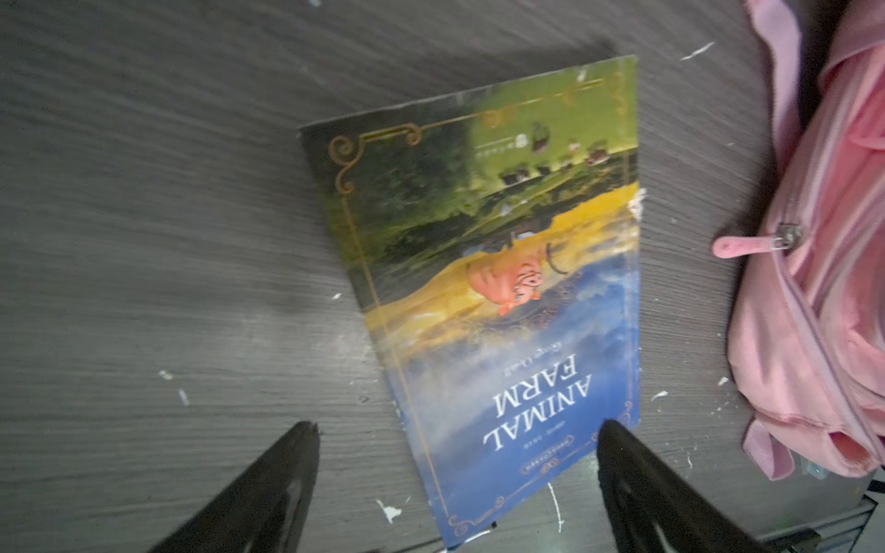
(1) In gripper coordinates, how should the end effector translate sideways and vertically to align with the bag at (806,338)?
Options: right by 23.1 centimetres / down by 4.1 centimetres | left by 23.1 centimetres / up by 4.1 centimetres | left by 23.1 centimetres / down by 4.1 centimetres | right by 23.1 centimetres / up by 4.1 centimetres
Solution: right by 23.1 centimetres / down by 4.1 centimetres
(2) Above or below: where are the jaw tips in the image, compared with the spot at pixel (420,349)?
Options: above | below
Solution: below
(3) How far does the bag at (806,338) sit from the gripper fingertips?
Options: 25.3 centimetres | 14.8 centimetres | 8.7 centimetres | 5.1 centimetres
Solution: 25.3 centimetres
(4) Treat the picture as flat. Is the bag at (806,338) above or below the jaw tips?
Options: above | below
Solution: above
